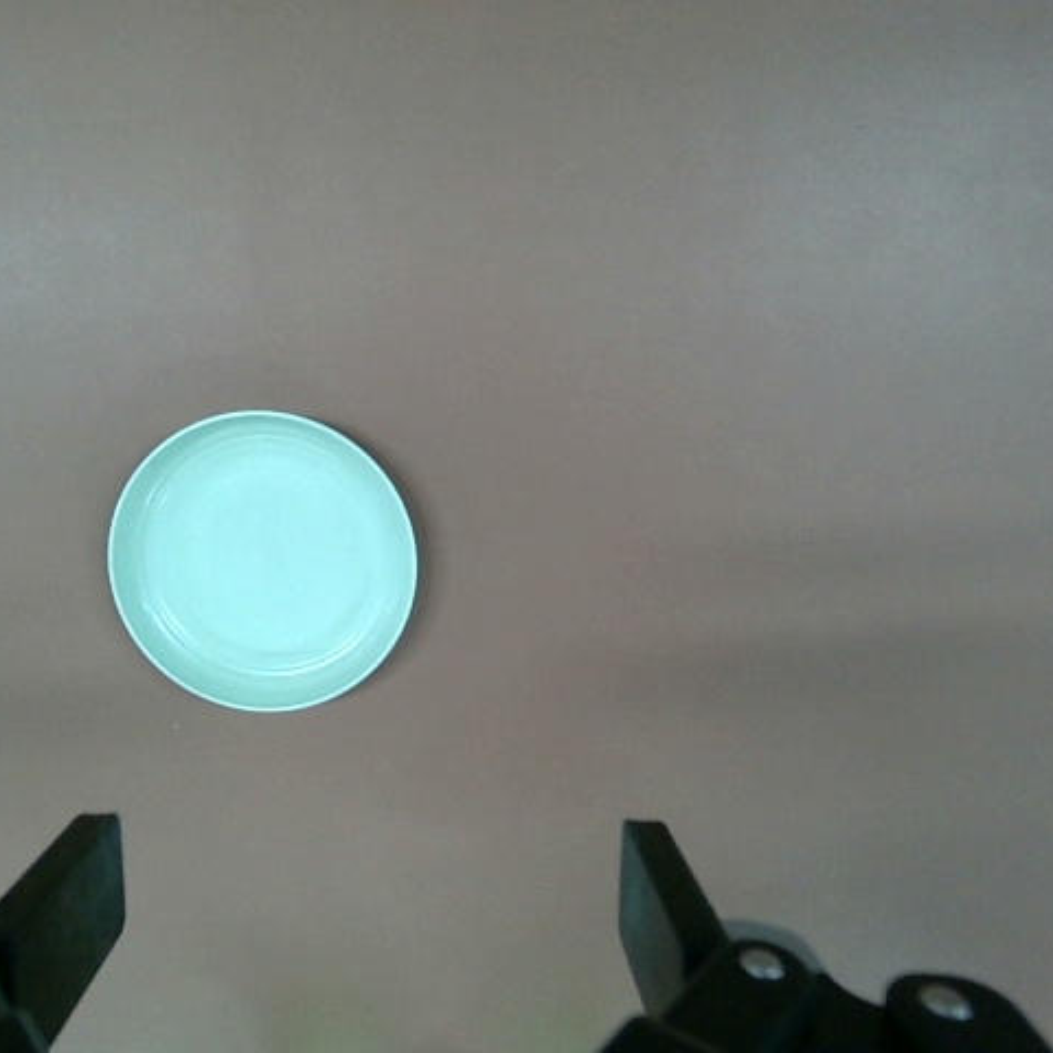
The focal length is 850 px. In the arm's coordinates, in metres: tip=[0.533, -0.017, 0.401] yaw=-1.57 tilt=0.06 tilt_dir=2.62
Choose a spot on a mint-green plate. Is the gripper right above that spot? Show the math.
Mint-green plate: at (262, 538)
Where the gripper would land: (431, 516)
Offset right in the picture ~ -0.113 m
Offset up in the picture ~ -0.012 m
Picture right, in the arm's axes = (cos(yaw), sin(yaw)) = (cos(-1.57), sin(-1.57)) = (0.001, -1.000)
Picture up, in the arm's axes = (-sin(yaw), cos(yaw)) = (1.000, 0.001)
Move = offset right * picture right + offset up * picture up = -0.113 * (0.001, -1.000) + (-0.012) * (1.000, 0.001) = (-0.012, 0.113) m
Target = tip + move = (0.533, -0.017) + (-0.012, 0.113) = (0.521, 0.096) m
Distance to move = sqrt((-0.012)**2 + 0.113**2) = 0.114 m
Lined up (within 0.02 m)? 0.114 >= 0.02, so no
